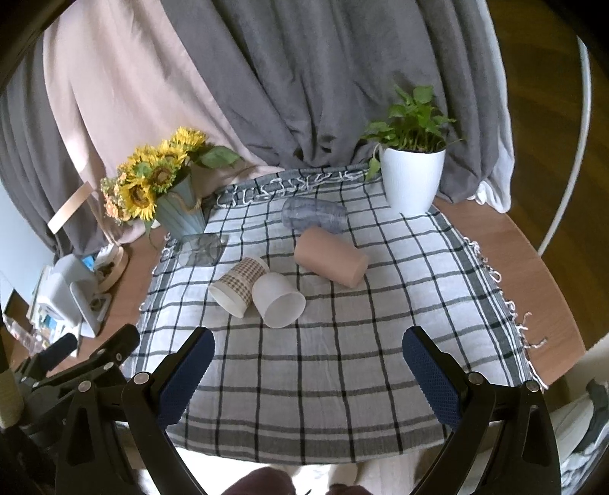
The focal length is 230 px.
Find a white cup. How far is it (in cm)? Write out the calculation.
Location: (280, 305)
Edge pixels: (256, 281), (295, 320)
Apparent size = √((295 − 256)² + (320 − 281)²) = 55 px
Real size ≈ 8.4 cm
Distance = focal length × real size / apparent size = 230 × 8.4 / 55 = 35.1 cm
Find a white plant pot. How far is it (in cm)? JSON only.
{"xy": [411, 176], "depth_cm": 39.2}
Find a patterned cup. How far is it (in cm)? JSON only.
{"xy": [231, 291], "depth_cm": 33.5}
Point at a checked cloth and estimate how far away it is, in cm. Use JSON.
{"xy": [326, 389], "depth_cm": 27.3}
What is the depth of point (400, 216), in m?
0.470
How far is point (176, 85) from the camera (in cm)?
37.8
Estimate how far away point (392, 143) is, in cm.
37.1
